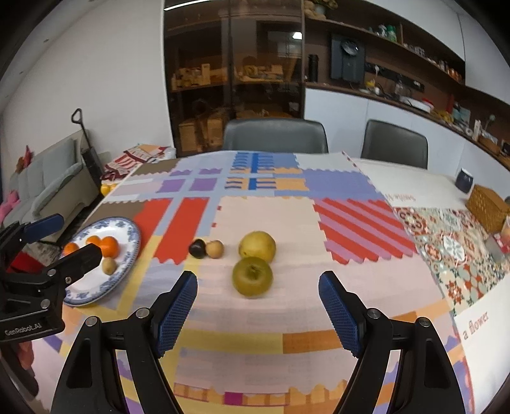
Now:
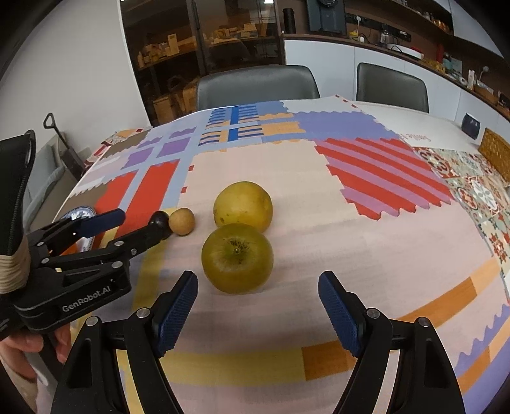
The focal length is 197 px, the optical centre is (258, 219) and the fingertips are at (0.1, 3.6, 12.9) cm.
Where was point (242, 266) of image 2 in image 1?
[256, 281]
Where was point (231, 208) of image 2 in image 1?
[251, 247]
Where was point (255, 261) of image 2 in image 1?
[263, 279]
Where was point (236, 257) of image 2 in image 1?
[253, 275]
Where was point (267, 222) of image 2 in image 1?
[271, 258]
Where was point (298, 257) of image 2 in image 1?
[288, 282]
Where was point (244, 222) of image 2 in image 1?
[258, 257]
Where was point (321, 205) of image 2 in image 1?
[308, 251]
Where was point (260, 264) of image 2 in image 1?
[265, 281]
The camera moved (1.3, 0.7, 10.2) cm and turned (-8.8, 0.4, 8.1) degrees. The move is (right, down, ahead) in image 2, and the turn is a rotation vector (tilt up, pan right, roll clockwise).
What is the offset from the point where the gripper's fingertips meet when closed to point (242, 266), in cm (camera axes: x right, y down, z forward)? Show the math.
Same point in image 1: (256, 281)
Lens distortion: small
With the camera's turn undone = (256, 281) rotated by (8.8, -0.4, -8.1) degrees = (261, 249)
Shift in x = 261 − 242 = 19 px
Pixels from centre = 261 − 258 = 3 px
Depth = (focal length × move right − pixels from centre × move ahead) / shift = (197 × 1.3 − 3 × 10.2) / 19 = (256.1 − 30.6) / 19 = 225.5 / 19 = 11.9 cm
Right of the camera = (x − centre x) × depth / focal length = (242 − 258) × 11.9 / 197 = -1.0 cm
Down from the camera = (y − centre y) × depth / focal length = (266 − 219) × 11.9 / 197 = 2.8 cm
Offset = (right, down, depth) − fingertips = (-1.0, 2.8, 11.9) − (0.1, 3.6, 12.9) = (-1.1, -0.8, -1.0) cm
Between the fingers? maybe
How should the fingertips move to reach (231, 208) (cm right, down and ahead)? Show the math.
Same point in image 1: (251, 247)
Lens distortion: small
With the camera's turn undone = (251, 247) rotated by (8.8, -0.4, -8.1) degrees = (252, 217)
Shift in x = 252 − 231 = 21 px
Pixels from centre = 252 − 258 = -6 px
Depth = (focal length × move right − pixels from centre × move ahead) / shift = (197 × 1.3 − (-6) × 10.2) / 21 = (256.1 − (-61.2)) / 21 = 317.3 / 21 = 15.1 cm
Right of the camera = (x − centre x) × depth / focal length = (231 − 258) × 15.1 / 197 = -2.1 cm
Down from the camera = (y − centre y) × depth / focal length = (208 − 219) × 15.1 / 197 = -0.8 cm
Offset = (right, down, depth) − fingertips = (-2.1, -0.8, 15.1) − (0.1, 3.6, 12.9) = (-2.2, -4.4, 2.2) cm
Between the fingers? no
